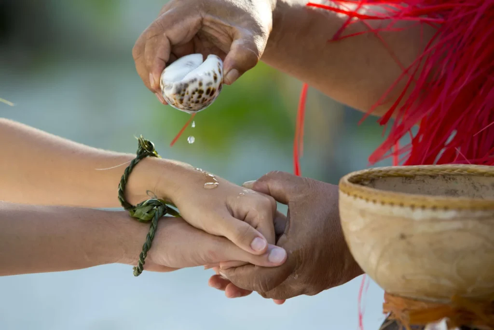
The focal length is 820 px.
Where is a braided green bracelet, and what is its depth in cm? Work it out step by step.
Pixel: (145, 206)
Edge pixels: (140, 136), (141, 272)
Span in pixels = sqrt((141 - 140)^2 + (272 - 136)^2) = 136 px
True span ≈ 12.8 cm
Depth = focal length * true span / span in pixels = 820 * 12.8 / 136 = 77.2 cm
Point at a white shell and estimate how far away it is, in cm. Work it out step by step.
Pixel: (192, 82)
Edge pixels: (163, 97), (222, 66)
Span in pixels = sqrt((222 - 163)^2 + (97 - 66)^2) = 67 px
True span ≈ 5.8 cm
Depth = focal length * true span / span in pixels = 820 * 5.8 / 67 = 71.0 cm
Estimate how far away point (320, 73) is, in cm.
95.5
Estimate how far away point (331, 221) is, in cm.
72.2
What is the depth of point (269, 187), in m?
0.78
